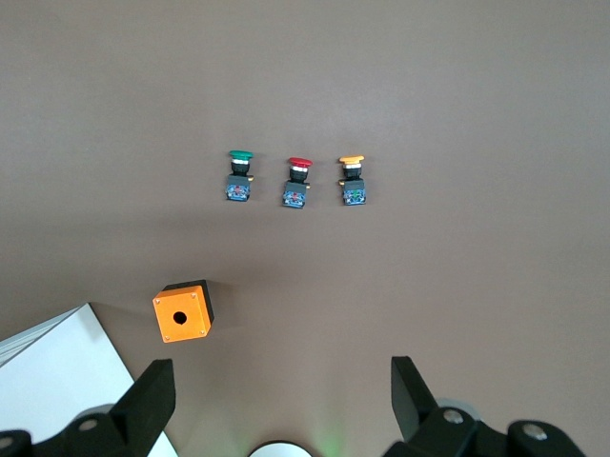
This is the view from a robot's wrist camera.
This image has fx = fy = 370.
> How much more remote from the camera is the spot at x=449, y=364 than the yellow button at pixel x=352, y=181?
101mm
> how far is the yellow button at pixel x=352, y=181 from the spot at x=384, y=177 in real life
63mm
> How far is the spot at x=552, y=177 from where the picture was taken?
622mm
> Determine whether the spot at x=488, y=437 or the spot at x=242, y=216 is closer to the camera.
the spot at x=488, y=437
> Distance from the spot at x=152, y=215 to the spot at x=449, y=364?
601mm
